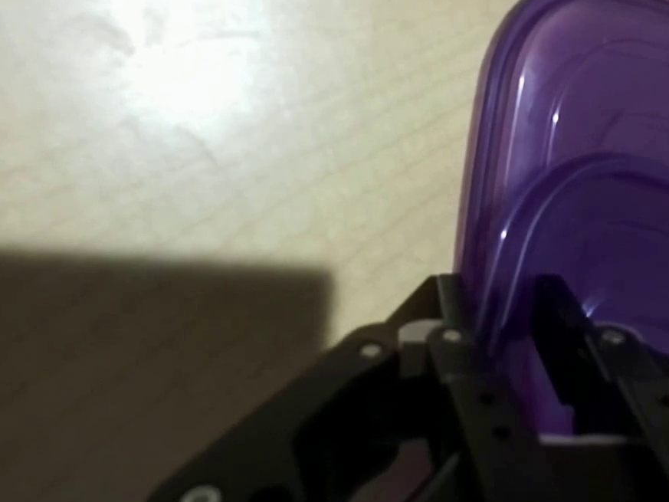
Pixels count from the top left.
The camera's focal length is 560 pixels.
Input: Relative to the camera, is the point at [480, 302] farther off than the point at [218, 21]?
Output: yes
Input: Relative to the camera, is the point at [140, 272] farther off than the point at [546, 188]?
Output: no
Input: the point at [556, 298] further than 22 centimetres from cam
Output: no
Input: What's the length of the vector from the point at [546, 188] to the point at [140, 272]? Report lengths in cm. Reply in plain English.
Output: Best guess: 11.8 centimetres.
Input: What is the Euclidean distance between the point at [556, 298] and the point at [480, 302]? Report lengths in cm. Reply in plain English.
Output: About 2.5 centimetres, straight-line.
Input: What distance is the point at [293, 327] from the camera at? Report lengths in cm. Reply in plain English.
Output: Roughly 15.8 centimetres from the viewpoint.
